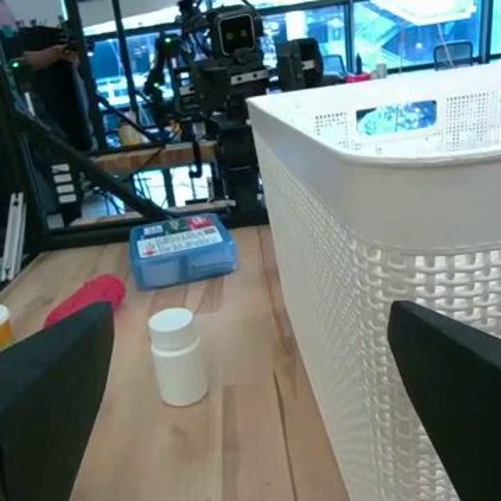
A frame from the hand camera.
Question: On screen, is the white basket at (483, 216) positioned down or up compared with the white bottle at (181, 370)? Format: JSON
Answer: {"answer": "up"}

Question: Taking the white bottle as the fixed target, in which direction, right or left, must the white basket at (483, 216) travel within the frame? Format: JSON
Answer: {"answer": "left"}

Question: Answer farther or closer: relative to the camera, which way must the white bottle move to reach the white basket at (483, 216)? Format: JSON
Answer: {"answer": "closer"}

